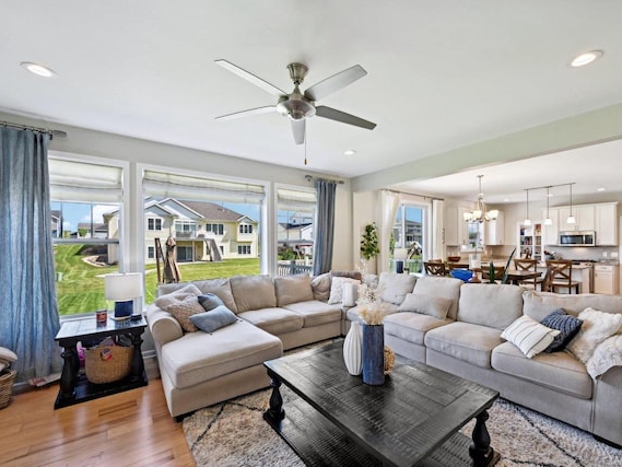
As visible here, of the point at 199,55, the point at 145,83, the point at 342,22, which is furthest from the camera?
the point at 145,83

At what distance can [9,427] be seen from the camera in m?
2.38

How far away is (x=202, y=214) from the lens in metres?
4.44

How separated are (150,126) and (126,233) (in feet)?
4.23

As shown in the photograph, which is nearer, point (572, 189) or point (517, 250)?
point (572, 189)

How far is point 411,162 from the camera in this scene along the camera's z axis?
453 cm

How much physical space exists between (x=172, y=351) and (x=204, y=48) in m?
2.33

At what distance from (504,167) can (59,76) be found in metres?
5.57

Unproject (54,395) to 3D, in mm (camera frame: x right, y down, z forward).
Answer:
(-2336, 1478, 2842)

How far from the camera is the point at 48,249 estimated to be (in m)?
3.08

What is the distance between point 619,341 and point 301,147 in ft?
11.6

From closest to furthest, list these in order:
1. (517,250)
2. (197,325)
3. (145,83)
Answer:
(145,83) → (197,325) → (517,250)

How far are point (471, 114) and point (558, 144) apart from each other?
97cm

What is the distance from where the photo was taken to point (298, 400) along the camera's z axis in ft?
8.15

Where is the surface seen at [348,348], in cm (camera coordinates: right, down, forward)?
(26, 79, 206)

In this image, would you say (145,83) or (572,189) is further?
(572,189)

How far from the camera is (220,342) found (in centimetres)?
270

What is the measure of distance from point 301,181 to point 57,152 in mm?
3134

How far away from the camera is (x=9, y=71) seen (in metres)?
2.27

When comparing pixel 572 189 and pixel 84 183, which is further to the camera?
pixel 572 189

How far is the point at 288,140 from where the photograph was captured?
366 cm

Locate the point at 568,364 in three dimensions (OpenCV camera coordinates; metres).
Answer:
(1.89, 0.96, 2.12)

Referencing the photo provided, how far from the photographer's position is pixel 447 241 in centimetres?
763
